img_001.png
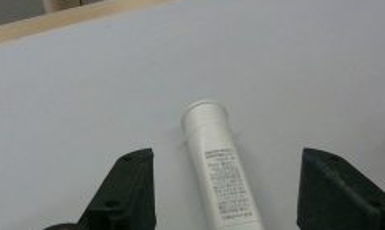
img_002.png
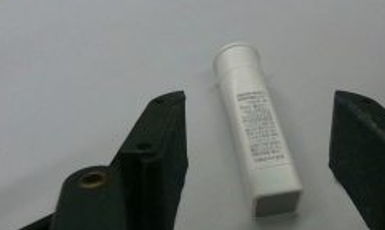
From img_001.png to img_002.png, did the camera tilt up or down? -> Down
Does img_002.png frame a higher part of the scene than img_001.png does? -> No
